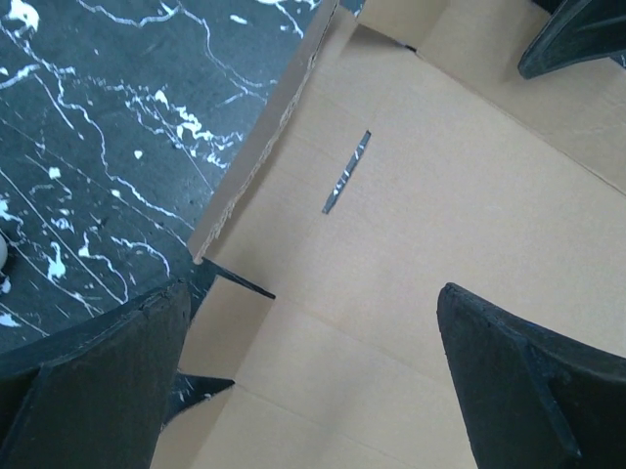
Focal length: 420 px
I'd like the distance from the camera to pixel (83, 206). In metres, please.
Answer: I'd estimate 0.251 metres.
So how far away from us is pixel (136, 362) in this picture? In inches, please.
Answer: I'd say 4.1 inches.
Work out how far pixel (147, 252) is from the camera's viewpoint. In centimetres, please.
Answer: The depth is 25.7 centimetres.
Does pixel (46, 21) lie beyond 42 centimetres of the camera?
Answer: no
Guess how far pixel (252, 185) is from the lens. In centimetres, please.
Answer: That's 26.4 centimetres.
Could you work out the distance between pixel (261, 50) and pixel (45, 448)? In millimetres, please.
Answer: Roughly 244 millimetres in a straight line.
